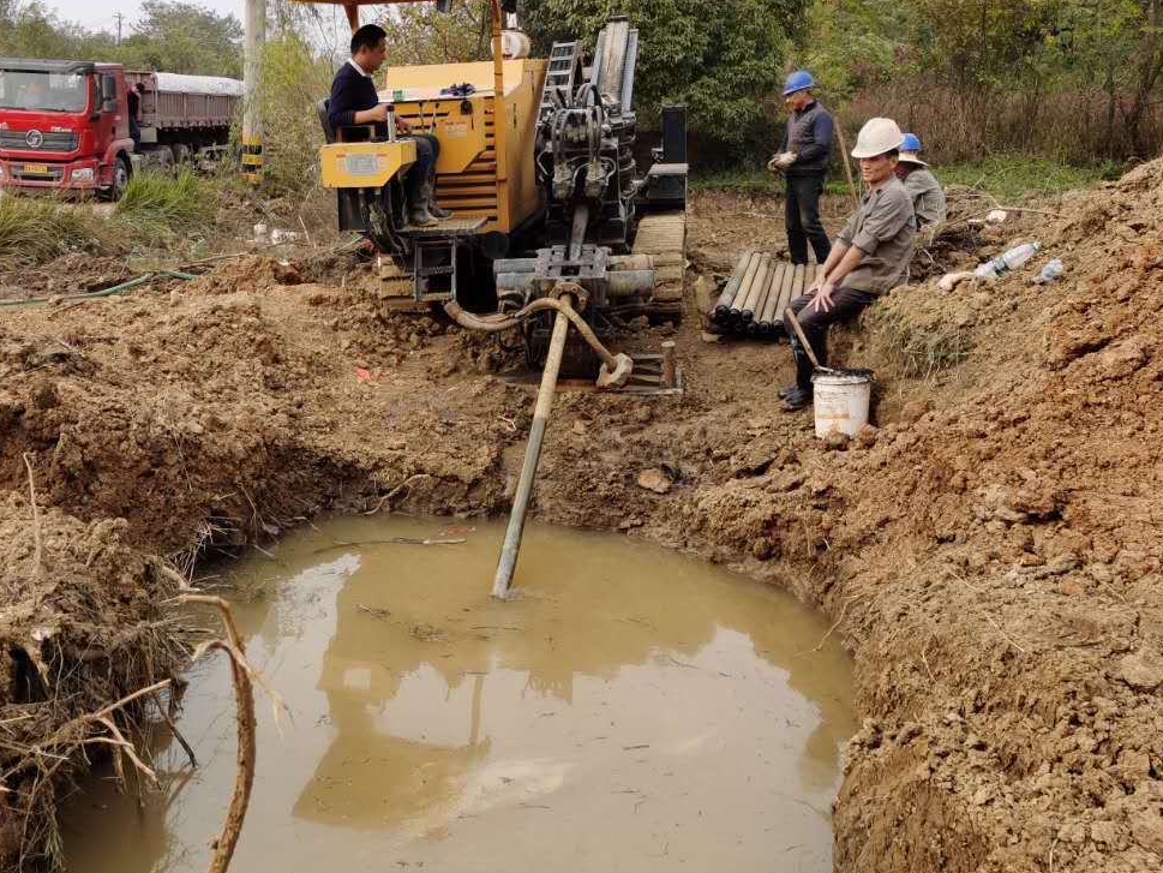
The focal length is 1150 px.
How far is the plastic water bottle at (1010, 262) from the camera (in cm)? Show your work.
Endpoints: (975, 277), (1040, 245)
Physical span ≈ 41.2 cm
Span in pixels = sqrt((1040 - 975)^2 + (277 - 245)^2) = 72 px
Distance = focal length * physical span / span in pixels = 1150 * 41.2 / 72 = 658.1 cm
